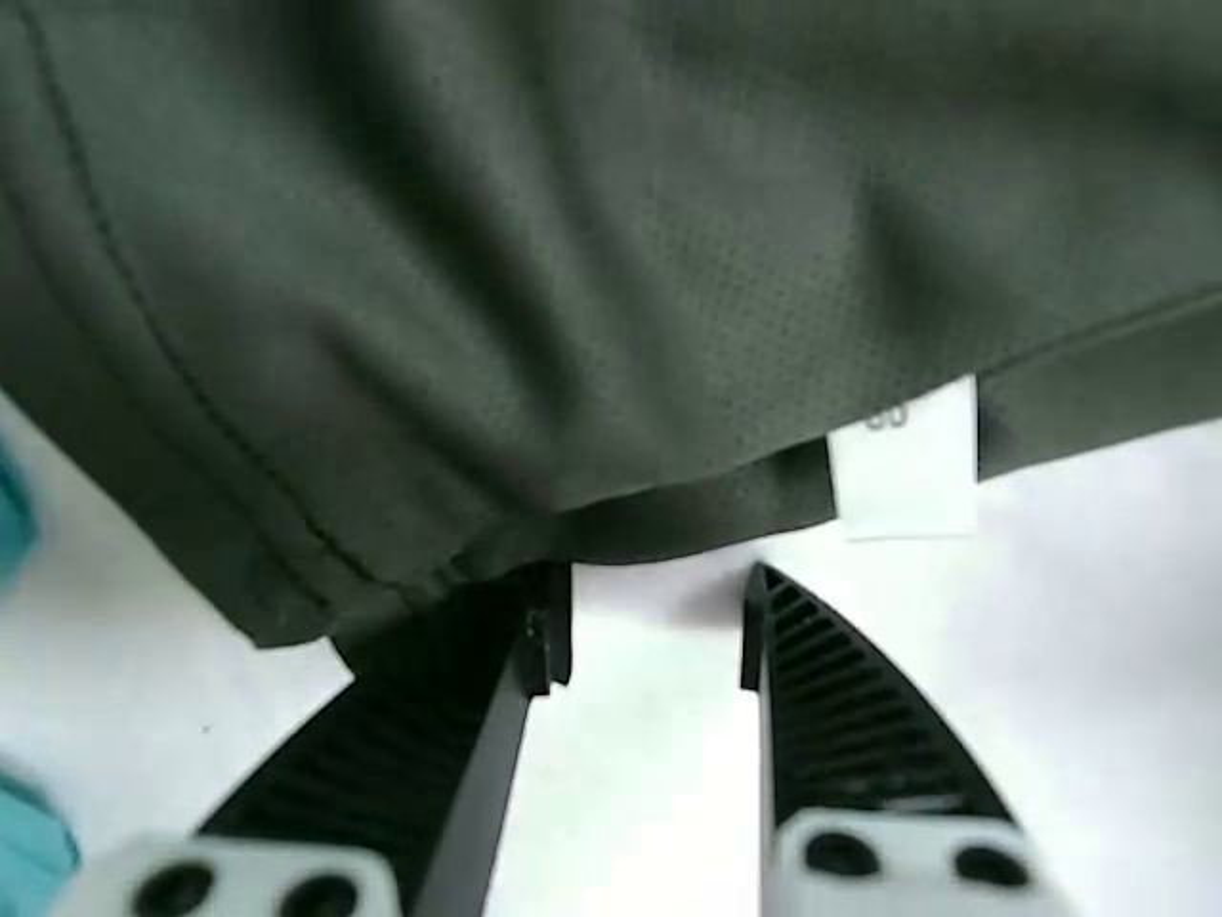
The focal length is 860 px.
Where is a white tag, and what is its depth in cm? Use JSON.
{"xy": [907, 461], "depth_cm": 10.7}
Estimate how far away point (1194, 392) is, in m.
0.11
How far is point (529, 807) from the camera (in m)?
0.14
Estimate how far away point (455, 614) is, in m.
0.11
